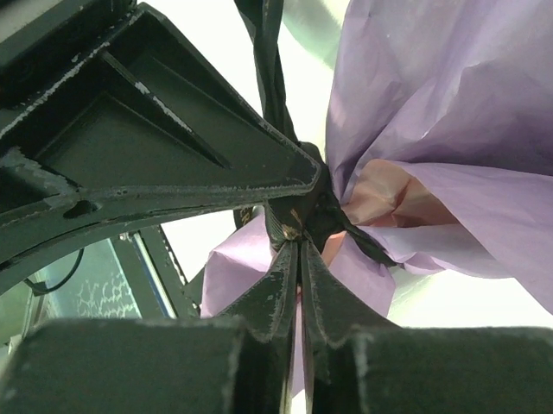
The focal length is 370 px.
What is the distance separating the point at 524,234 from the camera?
0.277ft

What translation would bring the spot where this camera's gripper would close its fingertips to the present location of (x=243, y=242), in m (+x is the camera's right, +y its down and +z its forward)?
(-0.028, 0.004, 0.068)

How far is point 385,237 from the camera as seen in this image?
0.486 ft

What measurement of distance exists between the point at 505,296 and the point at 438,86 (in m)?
0.105

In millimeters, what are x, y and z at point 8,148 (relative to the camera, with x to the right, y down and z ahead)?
(-63, -14, 91)

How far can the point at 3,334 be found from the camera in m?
1.832

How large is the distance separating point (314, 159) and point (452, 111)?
0.051 m

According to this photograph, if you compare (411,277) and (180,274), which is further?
(180,274)

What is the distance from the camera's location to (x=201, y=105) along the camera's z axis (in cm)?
12.4

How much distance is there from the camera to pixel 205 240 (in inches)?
13.66

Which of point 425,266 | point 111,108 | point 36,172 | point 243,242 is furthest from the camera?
point 243,242

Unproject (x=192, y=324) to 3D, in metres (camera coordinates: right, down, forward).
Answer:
(-0.007, 0.011, 0.034)

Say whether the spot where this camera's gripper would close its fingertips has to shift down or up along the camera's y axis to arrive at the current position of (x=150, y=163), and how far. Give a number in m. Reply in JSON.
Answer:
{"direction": "up", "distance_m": 0.030}

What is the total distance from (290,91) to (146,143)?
150mm

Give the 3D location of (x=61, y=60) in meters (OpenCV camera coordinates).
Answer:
(-0.054, -0.037, 0.098)

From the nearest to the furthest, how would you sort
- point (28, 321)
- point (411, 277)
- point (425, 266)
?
point (425, 266) < point (411, 277) < point (28, 321)

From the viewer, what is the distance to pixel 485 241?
0.086 m

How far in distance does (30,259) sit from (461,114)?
14.1cm

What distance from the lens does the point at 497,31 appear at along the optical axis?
0.341ft

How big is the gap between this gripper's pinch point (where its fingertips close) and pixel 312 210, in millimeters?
17

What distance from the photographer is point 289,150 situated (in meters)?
0.133

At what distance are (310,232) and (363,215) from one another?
24 millimetres

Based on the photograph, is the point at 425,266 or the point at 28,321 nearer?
the point at 425,266

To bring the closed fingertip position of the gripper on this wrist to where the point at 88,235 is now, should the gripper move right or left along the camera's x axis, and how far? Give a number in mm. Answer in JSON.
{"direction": "left", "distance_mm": 68}

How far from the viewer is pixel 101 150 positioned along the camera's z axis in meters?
0.107

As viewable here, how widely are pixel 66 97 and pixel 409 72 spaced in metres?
0.122

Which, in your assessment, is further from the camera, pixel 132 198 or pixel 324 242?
pixel 324 242
